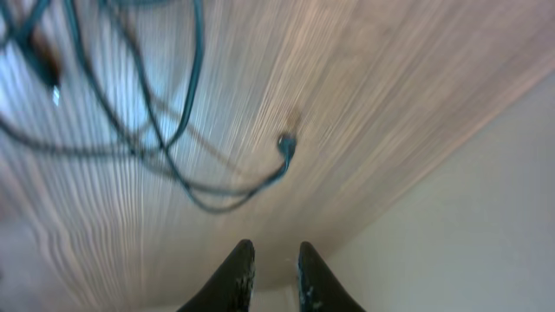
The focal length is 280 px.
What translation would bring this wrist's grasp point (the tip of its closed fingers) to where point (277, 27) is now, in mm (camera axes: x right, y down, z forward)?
(0, -145, 145)

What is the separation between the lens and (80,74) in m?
0.232

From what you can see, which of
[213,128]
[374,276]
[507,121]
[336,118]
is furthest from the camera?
[374,276]

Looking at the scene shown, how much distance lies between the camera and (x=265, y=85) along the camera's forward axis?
0.286 m

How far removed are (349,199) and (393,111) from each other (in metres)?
0.232

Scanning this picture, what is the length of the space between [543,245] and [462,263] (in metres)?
0.125

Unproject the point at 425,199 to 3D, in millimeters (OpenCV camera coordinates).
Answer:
(290, 85, 551)

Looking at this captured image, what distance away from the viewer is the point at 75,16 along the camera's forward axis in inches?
7.82

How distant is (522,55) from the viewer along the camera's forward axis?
34.3 cm

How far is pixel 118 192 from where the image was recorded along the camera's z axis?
1.204 ft

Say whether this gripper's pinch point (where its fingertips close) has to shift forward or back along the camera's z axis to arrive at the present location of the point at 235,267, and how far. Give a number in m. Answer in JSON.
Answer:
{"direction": "back", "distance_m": 0.023}

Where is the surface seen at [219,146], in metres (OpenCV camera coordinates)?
(-0.071, -0.013, 0.342)

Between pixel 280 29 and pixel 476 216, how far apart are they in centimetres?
44.6

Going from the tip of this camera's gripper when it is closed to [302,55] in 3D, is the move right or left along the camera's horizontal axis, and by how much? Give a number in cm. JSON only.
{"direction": "right", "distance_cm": 2.4}

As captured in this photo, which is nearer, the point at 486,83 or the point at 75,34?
the point at 75,34

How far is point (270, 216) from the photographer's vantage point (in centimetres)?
52.8

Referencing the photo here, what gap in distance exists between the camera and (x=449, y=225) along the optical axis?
50.4cm

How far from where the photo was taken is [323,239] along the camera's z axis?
2.294ft

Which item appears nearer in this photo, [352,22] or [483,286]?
[352,22]

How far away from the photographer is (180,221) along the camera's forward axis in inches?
18.23

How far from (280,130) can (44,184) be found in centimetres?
28.2

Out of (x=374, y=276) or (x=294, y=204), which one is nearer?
(x=294, y=204)

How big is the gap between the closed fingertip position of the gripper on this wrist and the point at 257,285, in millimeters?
888

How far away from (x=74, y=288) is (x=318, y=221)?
52.9 cm

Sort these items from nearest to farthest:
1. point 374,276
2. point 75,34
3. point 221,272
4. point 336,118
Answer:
point 221,272
point 75,34
point 336,118
point 374,276

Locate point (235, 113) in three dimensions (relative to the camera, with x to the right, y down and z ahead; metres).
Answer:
(-0.046, -0.047, 0.307)

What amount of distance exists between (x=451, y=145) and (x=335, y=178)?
20.8cm
